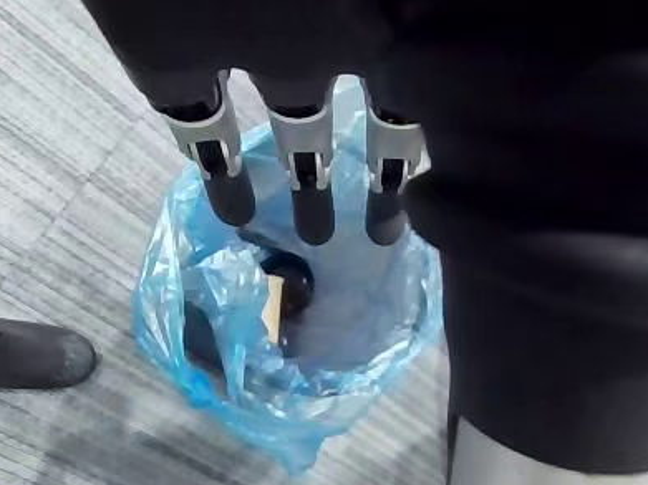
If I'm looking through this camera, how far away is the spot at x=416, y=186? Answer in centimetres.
6.4 centimetres from the camera.
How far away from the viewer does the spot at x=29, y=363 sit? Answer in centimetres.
The depth is 52.4 centimetres.
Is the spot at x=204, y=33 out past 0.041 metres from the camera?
yes
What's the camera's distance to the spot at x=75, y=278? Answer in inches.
I'd estimate 22.9 inches.
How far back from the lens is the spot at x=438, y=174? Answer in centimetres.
It's roughly 6.1 centimetres from the lens.
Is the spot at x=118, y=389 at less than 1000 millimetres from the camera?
yes
